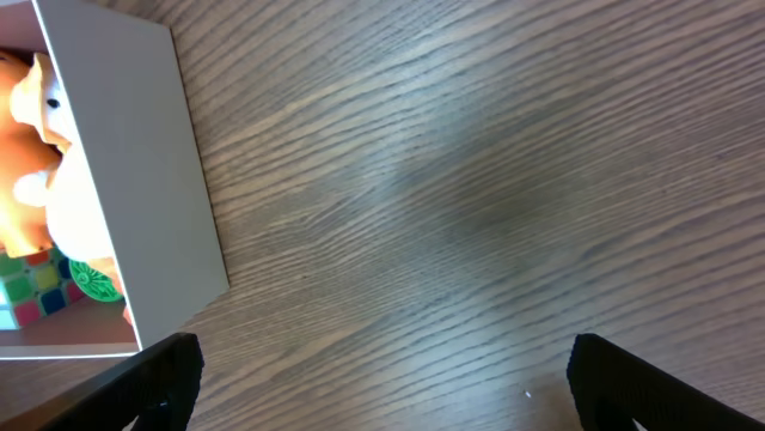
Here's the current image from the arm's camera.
Question: How much space is there between your fingertips and the green round disc? I need it in millimeters. A rough figure will do.
Answer: 288 mm

Question: The colour-sticker puzzle cube is how far from the camera? I need it in millimeters. A rough figure will do.
Answer: 286 mm

Question: So is the orange toy at (28, 156) left of the fingers, or right of them?
Answer: left

Question: Would you say the colour-sticker puzzle cube is left or right of the gripper?
Answer: left

Question: Specify the displacement of the fingertips to the box at (110, 48), resolved along the gripper's left-right, up-down and forward-back axes. I need it in millimeters. A rough figure will do.
Answer: 149 mm to the left, 66 mm up and 157 mm forward

